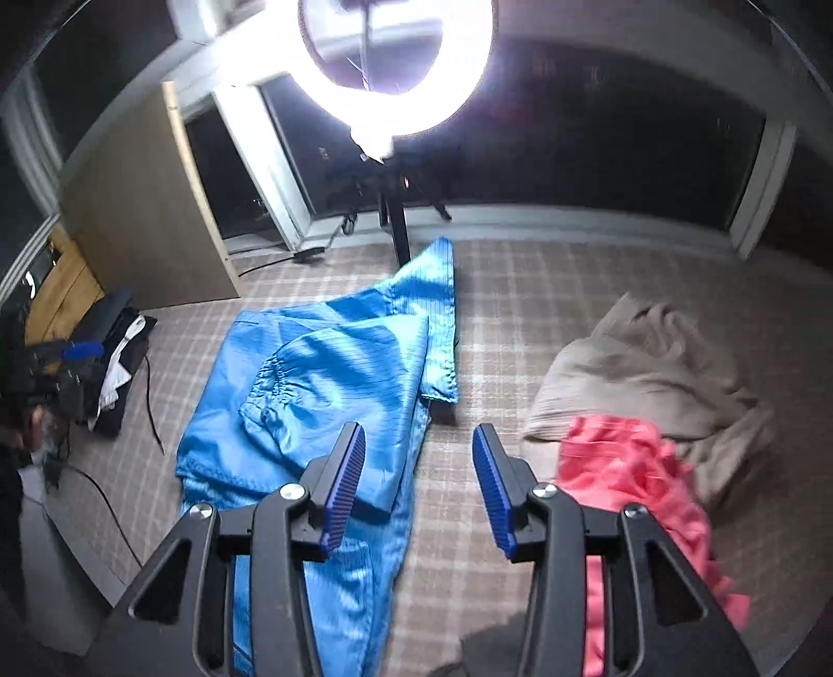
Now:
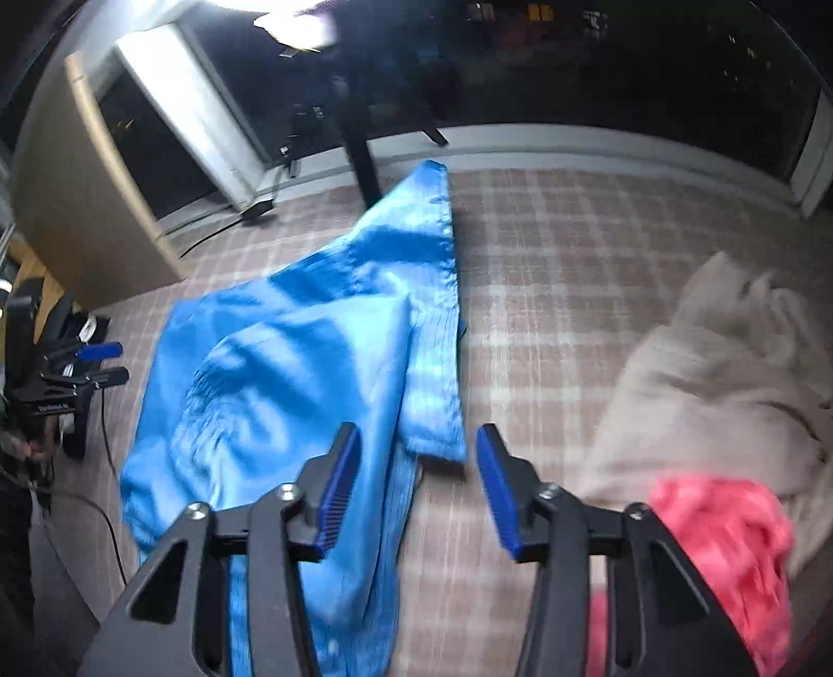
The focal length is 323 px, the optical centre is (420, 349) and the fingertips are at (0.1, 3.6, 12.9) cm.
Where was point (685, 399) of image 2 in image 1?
[594, 378]
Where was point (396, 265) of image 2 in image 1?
[419, 300]
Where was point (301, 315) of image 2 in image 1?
[359, 324]
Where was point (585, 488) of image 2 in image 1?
[527, 430]
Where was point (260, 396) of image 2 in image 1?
[323, 377]
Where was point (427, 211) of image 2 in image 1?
[439, 269]
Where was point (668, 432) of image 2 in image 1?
[580, 396]
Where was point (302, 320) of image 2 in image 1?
[361, 326]
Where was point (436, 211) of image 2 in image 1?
[444, 269]
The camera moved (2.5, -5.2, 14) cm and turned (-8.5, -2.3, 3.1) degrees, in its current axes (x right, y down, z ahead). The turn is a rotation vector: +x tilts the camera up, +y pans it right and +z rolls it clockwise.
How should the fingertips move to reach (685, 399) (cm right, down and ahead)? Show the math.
Match in image 1: (594, 378)
Lens distortion: too large to triangulate
Estimated depth ≈ 14.9 cm
Right of the camera ≈ 16.6 cm
Down from the camera ≈ 3.1 cm
Offset = (right, down, depth) − fingertips = (16.6, 3.1, 14.9) − (0.1, 3.6, 12.9) = (16.5, -0.5, 2.0) cm
Between the fingers? no
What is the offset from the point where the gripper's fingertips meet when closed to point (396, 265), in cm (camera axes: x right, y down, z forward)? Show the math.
Match in image 1: (419, 300)
Lens distortion: small
Without the rotation = (419, 300) rotated by (8.5, 2.3, -3.1) degrees = (428, 249)
Shift in x = 428 − 396 = 32 px
Pixels from centre = 428 − 420 = 8 px
Depth = (focal length × move right − pixels from centre × move ahead) / shift = (323 × 2.5 − 8 × 14) / 32 = (807.5 − 112) / 32 = 695.5 / 32 = 21.7 cm
Right of the camera ≈ -1.7 cm
Down from the camera ≈ -5.8 cm
Offset = (right, down, depth) − fingertips = (-1.7, -5.8, 21.7) − (0.1, 3.6, 12.9) = (-1.8, -9.4, 8.8) cm
Between the fingers? no
